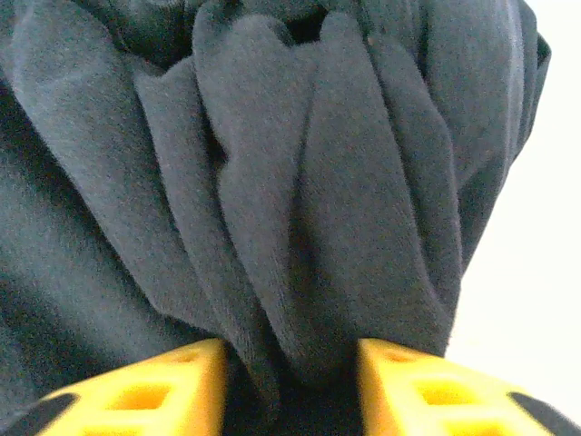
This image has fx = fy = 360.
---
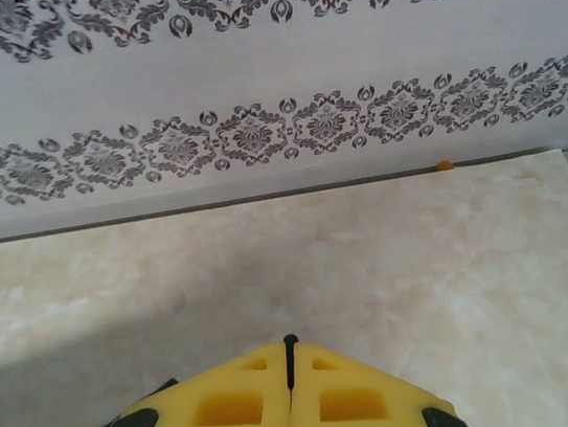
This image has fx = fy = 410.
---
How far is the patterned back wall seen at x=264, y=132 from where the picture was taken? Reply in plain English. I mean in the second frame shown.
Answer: The camera is 12.8 inches from the patterned back wall seen at x=264, y=132.
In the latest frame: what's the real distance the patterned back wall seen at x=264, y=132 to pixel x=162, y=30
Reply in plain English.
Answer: The distance is about 4.4 inches.
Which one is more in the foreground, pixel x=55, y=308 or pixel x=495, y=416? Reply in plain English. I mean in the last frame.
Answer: It's pixel x=495, y=416.
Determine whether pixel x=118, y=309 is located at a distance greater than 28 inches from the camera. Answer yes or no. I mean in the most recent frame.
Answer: no
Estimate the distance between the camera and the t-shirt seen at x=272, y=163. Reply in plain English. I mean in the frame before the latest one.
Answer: I'd estimate 2.9 inches.
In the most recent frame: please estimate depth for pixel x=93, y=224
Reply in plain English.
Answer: About 15.1 inches from the camera.
